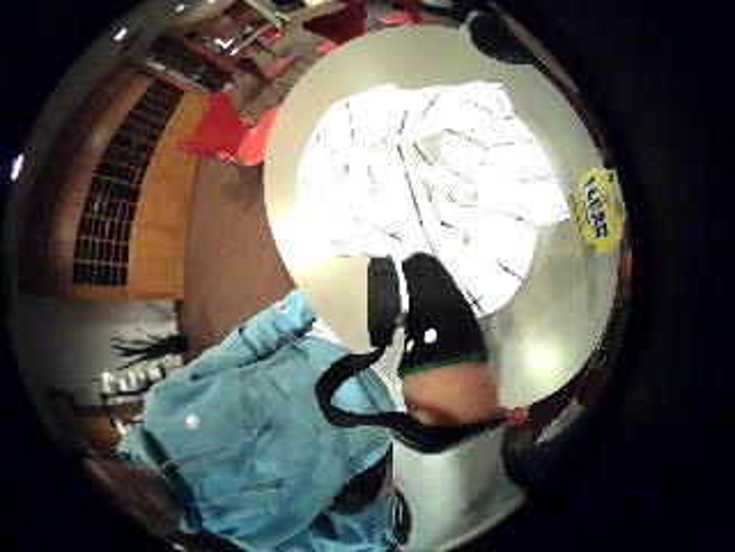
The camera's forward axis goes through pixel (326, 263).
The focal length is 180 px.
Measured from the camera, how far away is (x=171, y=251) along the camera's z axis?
7.065 feet

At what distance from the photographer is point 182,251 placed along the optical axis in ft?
7.61

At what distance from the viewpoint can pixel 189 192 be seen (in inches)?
95.65

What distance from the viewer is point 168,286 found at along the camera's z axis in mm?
2083

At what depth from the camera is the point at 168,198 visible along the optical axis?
2109mm

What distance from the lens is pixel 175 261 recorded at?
2.21m

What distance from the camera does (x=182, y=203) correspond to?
2.33 meters
